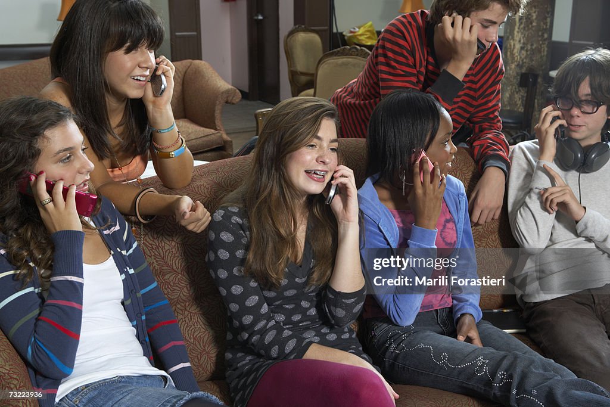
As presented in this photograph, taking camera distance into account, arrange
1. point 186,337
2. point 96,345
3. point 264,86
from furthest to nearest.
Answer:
point 264,86, point 186,337, point 96,345

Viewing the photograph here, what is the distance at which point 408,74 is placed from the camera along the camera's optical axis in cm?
189

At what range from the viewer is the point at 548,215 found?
1.82 meters

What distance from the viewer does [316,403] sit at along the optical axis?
1.33 m

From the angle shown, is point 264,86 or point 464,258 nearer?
point 464,258

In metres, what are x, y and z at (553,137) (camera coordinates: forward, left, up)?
(1.84, -0.74, 0.20)

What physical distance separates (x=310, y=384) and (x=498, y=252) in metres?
0.90

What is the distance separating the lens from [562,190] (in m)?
1.77

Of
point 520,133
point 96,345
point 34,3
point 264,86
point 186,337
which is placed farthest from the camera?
point 264,86

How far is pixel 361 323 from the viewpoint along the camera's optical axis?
5.82 ft

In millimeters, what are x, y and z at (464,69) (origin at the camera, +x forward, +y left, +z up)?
(1824, -474, 397)

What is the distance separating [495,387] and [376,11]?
613 centimetres

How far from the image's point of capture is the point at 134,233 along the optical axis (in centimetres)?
164

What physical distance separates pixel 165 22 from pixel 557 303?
6.10 meters

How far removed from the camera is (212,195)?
5.68 feet

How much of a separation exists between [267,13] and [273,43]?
0.37 m

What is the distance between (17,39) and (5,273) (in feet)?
16.2

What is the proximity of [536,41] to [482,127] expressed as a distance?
2.98 m

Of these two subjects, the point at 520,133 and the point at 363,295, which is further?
the point at 520,133

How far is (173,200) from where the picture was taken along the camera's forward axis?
1527 millimetres

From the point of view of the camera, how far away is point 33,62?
13.6 feet

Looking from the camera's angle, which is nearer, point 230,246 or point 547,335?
point 230,246

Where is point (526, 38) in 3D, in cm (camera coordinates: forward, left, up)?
(464, -167, 124)
